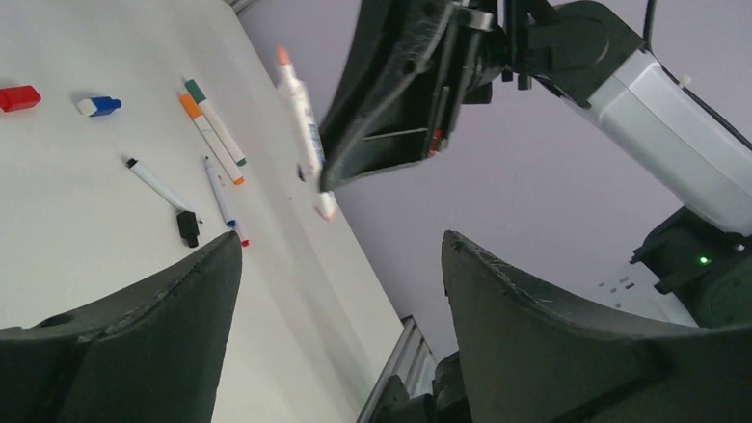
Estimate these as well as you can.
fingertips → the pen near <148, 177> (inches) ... 10.9
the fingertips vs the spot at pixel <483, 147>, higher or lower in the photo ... lower
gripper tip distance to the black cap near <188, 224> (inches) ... 10.5
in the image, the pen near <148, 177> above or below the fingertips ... above
